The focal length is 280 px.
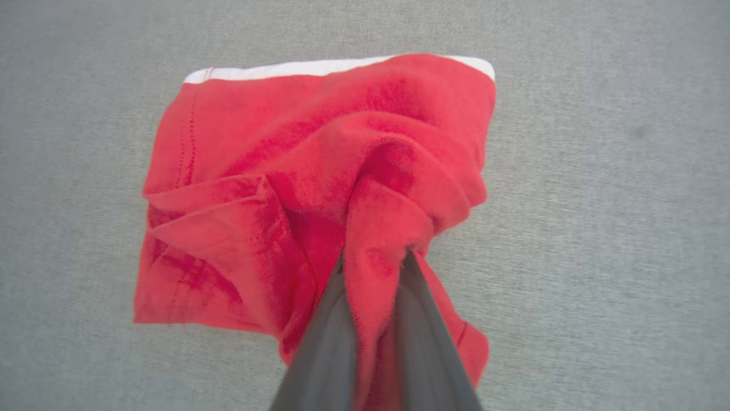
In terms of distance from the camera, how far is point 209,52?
210mm

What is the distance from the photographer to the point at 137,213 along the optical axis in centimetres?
18.3

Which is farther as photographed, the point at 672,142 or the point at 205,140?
the point at 672,142

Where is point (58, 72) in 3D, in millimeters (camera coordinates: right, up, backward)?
(-256, 109, -221)

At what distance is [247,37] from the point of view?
21.1 cm

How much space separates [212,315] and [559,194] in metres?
0.19

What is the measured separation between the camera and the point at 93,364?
0.554 feet

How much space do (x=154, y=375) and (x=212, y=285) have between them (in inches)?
4.00

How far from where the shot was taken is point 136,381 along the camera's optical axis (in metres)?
0.16

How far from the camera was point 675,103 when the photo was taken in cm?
17.3

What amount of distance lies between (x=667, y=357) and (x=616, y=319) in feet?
0.11

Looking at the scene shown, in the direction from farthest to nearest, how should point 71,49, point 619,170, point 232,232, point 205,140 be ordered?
point 71,49
point 619,170
point 205,140
point 232,232

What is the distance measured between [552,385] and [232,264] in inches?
6.56

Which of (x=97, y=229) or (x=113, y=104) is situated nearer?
(x=97, y=229)

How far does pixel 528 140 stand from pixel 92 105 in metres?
0.31

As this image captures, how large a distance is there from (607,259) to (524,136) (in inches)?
3.26

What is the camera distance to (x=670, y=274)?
150 mm

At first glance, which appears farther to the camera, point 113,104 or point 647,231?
point 113,104

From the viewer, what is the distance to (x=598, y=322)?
0.482 feet

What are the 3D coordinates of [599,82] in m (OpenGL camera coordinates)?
(0.152, 0.079, -0.180)

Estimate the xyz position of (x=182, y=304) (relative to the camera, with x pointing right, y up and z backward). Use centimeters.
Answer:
(-7.8, -4.3, -12.0)

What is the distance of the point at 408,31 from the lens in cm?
20.1

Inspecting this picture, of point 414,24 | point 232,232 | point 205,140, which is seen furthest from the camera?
point 414,24
